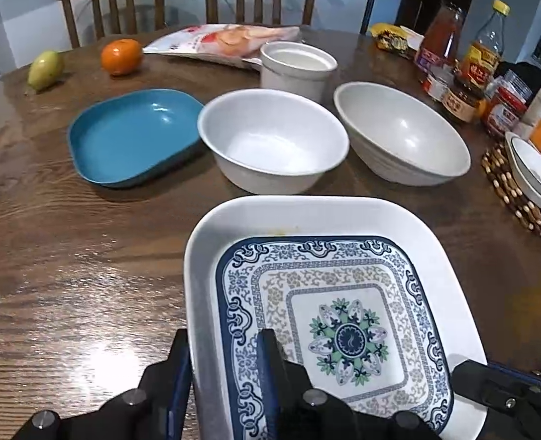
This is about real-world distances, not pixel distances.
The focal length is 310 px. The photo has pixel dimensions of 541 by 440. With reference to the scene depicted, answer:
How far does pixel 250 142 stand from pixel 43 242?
200mm

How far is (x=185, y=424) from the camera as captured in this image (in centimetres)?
13.5

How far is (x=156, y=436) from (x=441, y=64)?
2.046ft

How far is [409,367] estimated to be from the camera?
131 millimetres

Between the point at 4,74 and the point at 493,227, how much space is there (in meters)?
0.87

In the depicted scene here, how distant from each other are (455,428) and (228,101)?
282 millimetres

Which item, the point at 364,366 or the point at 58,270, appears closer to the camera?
the point at 364,366

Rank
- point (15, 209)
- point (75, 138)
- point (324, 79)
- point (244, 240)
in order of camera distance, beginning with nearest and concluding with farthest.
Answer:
point (244, 240), point (15, 209), point (75, 138), point (324, 79)

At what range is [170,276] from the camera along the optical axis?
0.19 metres

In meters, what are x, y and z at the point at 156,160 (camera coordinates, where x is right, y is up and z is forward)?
(-0.100, 0.055, 0.255)

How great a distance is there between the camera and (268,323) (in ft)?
0.43

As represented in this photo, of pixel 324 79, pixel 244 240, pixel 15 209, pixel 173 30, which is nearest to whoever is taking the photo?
pixel 244 240

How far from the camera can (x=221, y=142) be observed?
257 mm

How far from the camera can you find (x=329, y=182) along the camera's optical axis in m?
0.27

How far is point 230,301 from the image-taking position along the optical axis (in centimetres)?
13.4

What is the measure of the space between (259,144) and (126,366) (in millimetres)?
215

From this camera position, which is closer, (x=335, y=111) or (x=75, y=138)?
(x=75, y=138)

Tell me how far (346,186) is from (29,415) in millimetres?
304

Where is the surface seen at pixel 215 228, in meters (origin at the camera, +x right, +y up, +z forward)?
(-0.026, -0.004, 0.145)

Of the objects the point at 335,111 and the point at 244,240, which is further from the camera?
the point at 335,111

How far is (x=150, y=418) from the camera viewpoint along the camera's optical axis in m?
0.06

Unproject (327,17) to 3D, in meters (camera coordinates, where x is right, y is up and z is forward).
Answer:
(0.327, 1.065, 1.325)

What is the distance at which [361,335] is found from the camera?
0.14 meters
